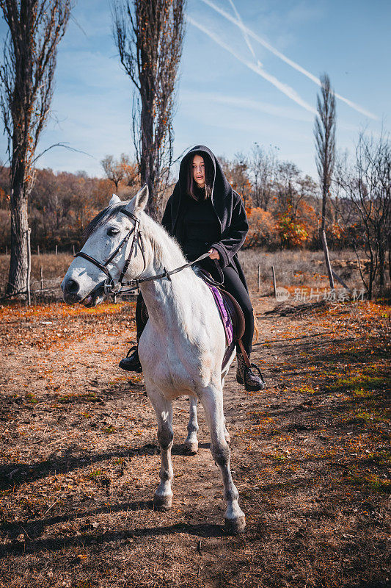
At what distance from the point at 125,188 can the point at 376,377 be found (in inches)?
1453

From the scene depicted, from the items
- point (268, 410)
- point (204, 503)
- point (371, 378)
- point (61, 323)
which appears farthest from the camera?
point (61, 323)

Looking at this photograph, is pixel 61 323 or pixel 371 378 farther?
pixel 61 323

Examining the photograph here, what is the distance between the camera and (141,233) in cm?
234

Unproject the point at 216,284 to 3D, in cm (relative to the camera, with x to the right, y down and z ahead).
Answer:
(17, -8, 308)

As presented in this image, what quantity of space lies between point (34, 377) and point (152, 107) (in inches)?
352

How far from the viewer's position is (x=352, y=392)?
5.34 meters

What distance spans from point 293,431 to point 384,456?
98cm

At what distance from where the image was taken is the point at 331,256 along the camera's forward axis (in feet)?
76.9

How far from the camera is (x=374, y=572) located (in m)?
2.29

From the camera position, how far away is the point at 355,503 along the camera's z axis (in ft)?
9.73

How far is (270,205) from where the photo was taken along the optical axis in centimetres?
4162

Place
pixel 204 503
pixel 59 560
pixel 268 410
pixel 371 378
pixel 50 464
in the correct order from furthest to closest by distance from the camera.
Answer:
1. pixel 371 378
2. pixel 268 410
3. pixel 50 464
4. pixel 204 503
5. pixel 59 560

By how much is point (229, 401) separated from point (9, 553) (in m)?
3.30

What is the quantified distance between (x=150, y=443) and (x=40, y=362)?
361cm

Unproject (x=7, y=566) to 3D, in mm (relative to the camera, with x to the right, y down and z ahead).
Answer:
(-1226, 1775, 2422)

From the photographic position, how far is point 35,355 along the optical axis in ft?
23.8

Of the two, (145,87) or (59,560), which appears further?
(145,87)

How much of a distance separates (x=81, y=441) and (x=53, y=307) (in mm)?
8320

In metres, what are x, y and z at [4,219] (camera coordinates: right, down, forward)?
(-16.86, -6.56, 32.66)

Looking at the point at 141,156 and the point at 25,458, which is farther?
the point at 141,156

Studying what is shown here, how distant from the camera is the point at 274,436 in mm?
4180

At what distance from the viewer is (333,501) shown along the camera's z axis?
301 centimetres
